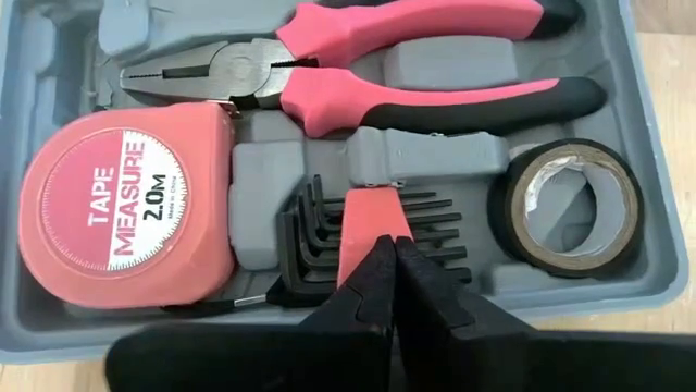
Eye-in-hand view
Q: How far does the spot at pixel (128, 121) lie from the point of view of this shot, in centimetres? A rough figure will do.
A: 11 centimetres
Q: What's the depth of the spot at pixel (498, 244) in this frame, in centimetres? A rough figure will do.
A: 12 centimetres
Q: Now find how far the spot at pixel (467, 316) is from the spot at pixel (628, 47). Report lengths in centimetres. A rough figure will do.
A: 13 centimetres
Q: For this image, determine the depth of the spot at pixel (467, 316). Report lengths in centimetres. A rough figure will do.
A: 6 centimetres
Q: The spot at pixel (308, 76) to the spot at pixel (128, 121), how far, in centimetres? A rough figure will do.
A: 6 centimetres
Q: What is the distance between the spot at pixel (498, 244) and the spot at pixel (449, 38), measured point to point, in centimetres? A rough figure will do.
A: 8 centimetres
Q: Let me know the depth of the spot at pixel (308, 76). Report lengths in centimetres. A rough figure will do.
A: 12 centimetres
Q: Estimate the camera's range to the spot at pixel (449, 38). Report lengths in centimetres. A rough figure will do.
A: 13 centimetres
